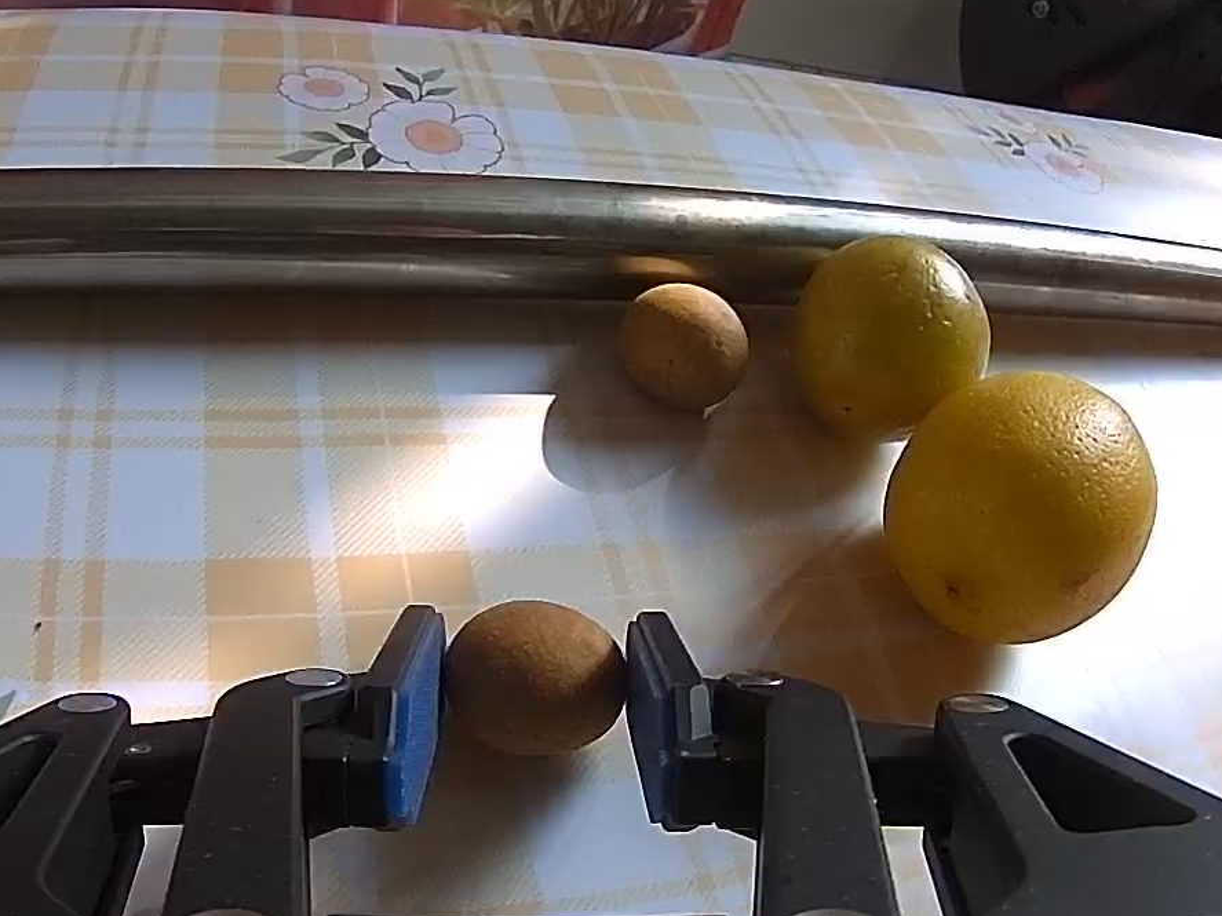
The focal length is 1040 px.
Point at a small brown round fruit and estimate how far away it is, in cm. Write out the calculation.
Position in the image: (529, 677)
Edges: (533, 601), (533, 755)
Apparent size = 755 - 601 = 154 px
Actual size ~ 2.3 cm
Depth = focal length * actual size / apparent size = 1040 * 2.3 / 154 = 15.5 cm
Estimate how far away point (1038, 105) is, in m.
1.201
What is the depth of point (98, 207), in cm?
19.9
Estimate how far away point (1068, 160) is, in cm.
39.1
